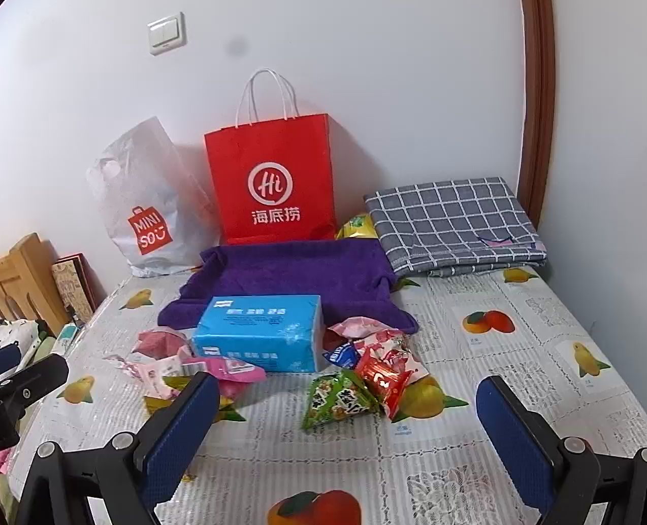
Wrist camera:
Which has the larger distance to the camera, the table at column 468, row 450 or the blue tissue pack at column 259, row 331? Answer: That would be the blue tissue pack.
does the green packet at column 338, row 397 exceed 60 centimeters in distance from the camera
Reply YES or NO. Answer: NO.
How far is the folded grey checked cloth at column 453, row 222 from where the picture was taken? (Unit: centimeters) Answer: I'd say 59.6 centimeters.
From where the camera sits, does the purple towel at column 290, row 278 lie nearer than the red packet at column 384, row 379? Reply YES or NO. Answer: NO.
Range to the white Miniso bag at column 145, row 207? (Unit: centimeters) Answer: Its depth is about 54.7 centimeters.
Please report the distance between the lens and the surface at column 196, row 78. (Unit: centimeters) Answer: About 55.0 centimeters from the camera.
